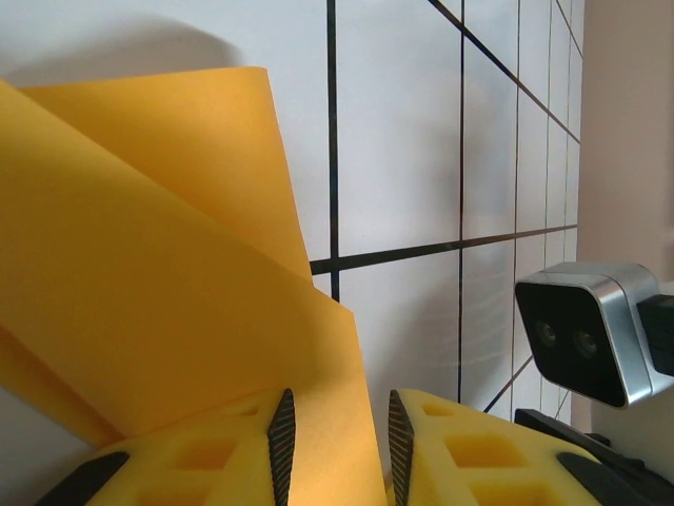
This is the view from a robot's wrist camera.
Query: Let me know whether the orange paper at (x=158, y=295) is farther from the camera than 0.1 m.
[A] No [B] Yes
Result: [A] No
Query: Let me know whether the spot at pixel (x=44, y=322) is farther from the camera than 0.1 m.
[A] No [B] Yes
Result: [A] No
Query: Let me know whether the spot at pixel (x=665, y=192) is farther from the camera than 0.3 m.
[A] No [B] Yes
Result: [B] Yes
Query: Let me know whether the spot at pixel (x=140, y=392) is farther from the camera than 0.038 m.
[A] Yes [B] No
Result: [A] Yes
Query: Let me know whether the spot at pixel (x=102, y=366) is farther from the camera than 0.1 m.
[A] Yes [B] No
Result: [B] No
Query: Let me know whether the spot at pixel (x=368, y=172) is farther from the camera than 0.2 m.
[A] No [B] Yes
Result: [A] No
